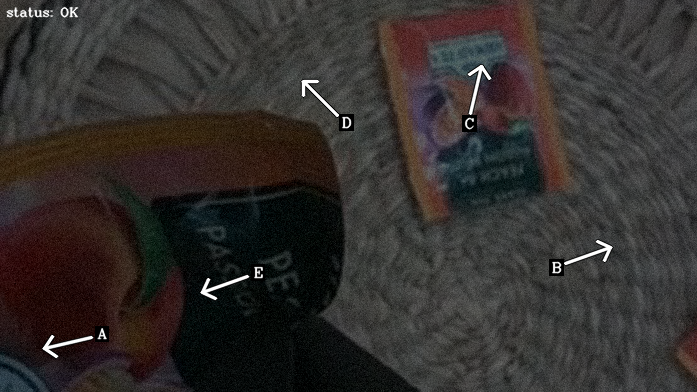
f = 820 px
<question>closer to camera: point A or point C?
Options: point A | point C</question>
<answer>point A</answer>
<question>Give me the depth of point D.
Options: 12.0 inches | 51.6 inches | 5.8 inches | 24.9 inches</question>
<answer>12.0 inches</answer>
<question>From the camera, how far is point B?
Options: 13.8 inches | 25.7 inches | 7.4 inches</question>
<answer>13.8 inches</answer>
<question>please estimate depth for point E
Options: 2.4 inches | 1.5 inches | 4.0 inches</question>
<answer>4.0 inches</answer>
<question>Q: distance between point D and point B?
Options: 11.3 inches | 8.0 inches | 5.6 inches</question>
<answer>5.6 inches</answer>
